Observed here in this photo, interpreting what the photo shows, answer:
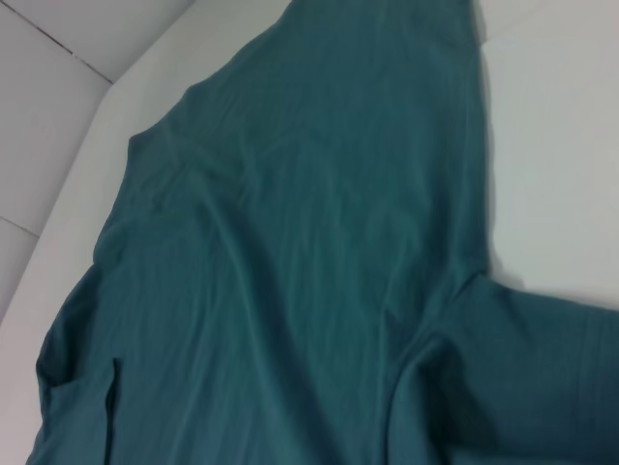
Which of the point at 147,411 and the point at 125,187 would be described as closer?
the point at 147,411

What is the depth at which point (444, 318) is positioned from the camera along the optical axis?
273mm

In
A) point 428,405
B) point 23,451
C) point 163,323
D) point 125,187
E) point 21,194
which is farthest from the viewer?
point 21,194

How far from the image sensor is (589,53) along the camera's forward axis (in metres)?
0.300

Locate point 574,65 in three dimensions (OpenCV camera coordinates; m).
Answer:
(0.133, -0.087, 0.302)

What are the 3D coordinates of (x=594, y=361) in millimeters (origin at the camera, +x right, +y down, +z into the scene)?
(103, 47, 218)

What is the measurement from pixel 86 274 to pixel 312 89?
0.330 meters

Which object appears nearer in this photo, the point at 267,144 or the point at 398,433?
the point at 398,433

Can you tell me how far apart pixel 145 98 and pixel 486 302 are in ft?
2.605

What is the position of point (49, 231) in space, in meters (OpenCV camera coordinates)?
(-0.426, -0.007, 0.950)

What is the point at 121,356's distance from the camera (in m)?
0.505

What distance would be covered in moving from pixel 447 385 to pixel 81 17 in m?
1.077

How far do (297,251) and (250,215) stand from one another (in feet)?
0.288

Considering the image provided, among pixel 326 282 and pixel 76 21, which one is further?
pixel 76 21

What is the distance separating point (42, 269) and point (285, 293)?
623 mm

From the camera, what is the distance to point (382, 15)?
0.478 m

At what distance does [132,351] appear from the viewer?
49.2cm

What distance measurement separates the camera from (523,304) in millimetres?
250

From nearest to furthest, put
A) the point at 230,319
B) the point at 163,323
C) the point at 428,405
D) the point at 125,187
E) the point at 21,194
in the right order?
the point at 428,405, the point at 230,319, the point at 163,323, the point at 125,187, the point at 21,194

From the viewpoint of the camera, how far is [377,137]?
0.392 meters

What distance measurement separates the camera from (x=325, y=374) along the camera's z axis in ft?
1.015

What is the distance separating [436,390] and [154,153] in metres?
0.563

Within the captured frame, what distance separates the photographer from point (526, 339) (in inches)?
9.48
